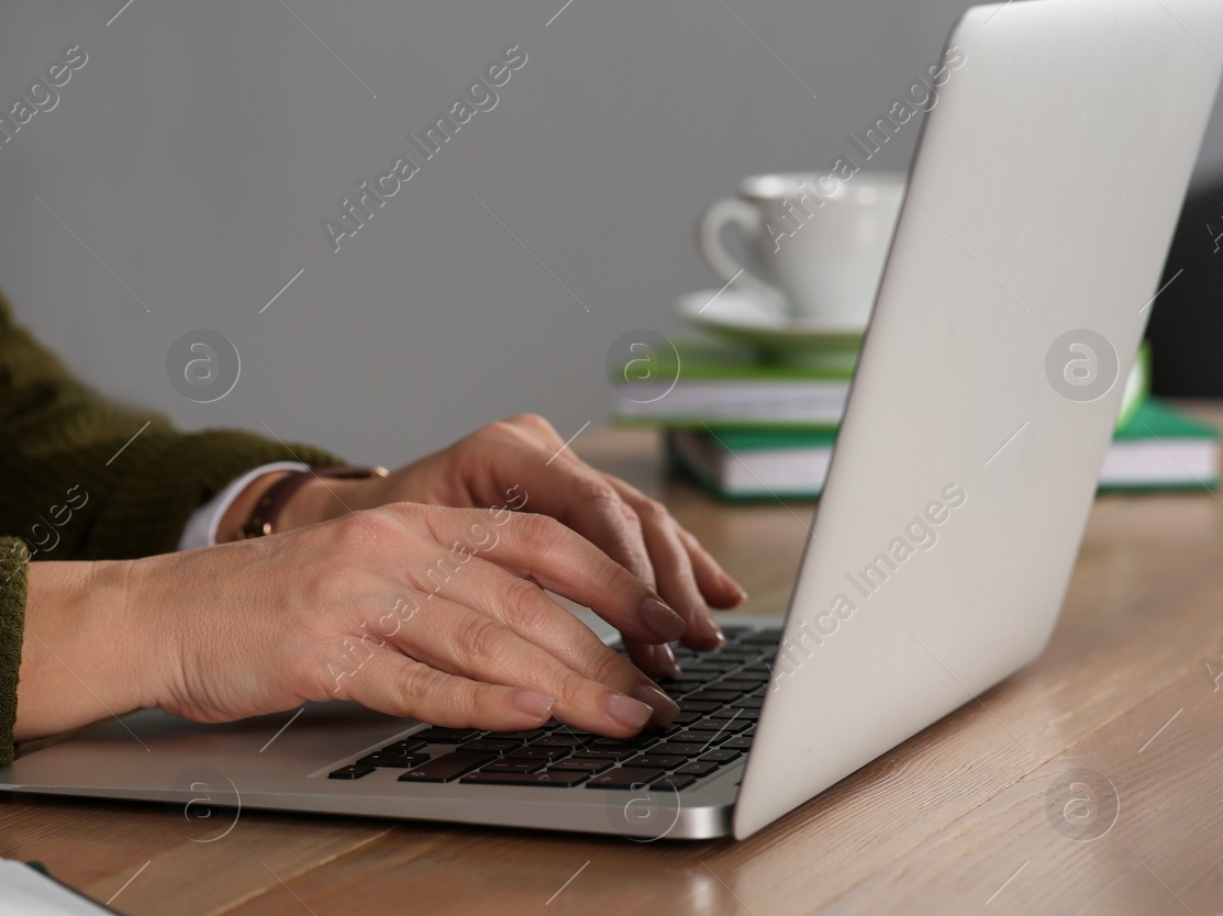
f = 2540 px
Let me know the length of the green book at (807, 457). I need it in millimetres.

217 millimetres

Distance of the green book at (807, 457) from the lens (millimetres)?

1007 millimetres

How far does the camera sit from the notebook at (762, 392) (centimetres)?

102.4 centimetres

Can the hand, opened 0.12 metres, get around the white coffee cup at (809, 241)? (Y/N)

Y

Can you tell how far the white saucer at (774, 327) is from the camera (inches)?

41.0 inches

